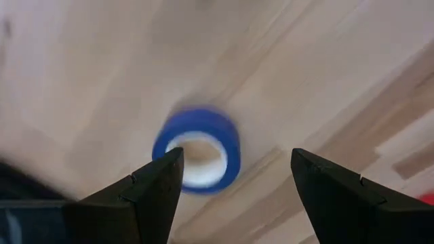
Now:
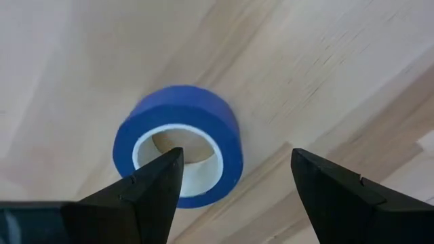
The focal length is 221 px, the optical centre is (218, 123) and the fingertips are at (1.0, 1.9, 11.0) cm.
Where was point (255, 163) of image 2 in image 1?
[251, 162]
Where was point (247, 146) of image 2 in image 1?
[244, 148]
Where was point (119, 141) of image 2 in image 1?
[155, 148]
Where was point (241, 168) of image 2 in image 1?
[239, 166]
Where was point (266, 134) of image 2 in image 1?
[261, 139]
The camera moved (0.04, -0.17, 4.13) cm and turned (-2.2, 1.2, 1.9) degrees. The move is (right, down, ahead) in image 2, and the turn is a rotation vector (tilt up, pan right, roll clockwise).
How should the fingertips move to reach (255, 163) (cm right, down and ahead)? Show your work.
In image 1: (251, 162)
Lens distortion: small
Without the rotation = (251, 162) rotated by (2.2, -1.2, -1.9) degrees = (247, 152)
Parallax in y = 152 − 163 = -11 px
Pixels from centre = 152 − 123 = 29 px
Depth = (focal length × move down − pixels from centre × move ahead) ÷ parallax = (221 × (-0.17) − 29 × 4.13) ÷ (-11) = (-37.57 − 119.77) ÷ (-11) = -157.34 ÷ (-11) = 14.3 cm
Right of the camera = (x − centre x) × depth ÷ focal length = (255 − 218) × 14.3 ÷ 221 = 2.4 cm
Down from the camera = (y − centre y) × depth ÷ focal length = (163 − 123) × 14.3 ÷ 221 = 2.6 cm
Offset = (right, down, depth) − fingertips = (2.4, 2.6, 14.3) − (1.0, 1.9, 11.0) = (1.4, 0.7, 3.3) cm
Between the fingers? no
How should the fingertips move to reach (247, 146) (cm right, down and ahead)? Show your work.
In image 1: (244, 148)
Lens distortion: small
Without the rotation = (244, 148) rotated by (2.2, -1.2, -1.9) degrees = (240, 139)
Parallax in x = 240 − 247 = -7 px, too small to triangulate
Estimated depth ≈ 13.0 cm
Right of the camera = (x − centre x) × depth ÷ focal length = (247 − 218) × 13.0 ÷ 221 = 1.7 cm
Down from the camera = (y − centre y) × depth ÷ focal length = (146 − 123) × 13.0 ÷ 221 = 1.4 cm
Offset = (right, down, depth) − fingertips = (1.7, 1.4, 13.0) − (1.0, 1.9, 11.0) = (0.7, -0.5, 2.0) cm
Between the fingers? no
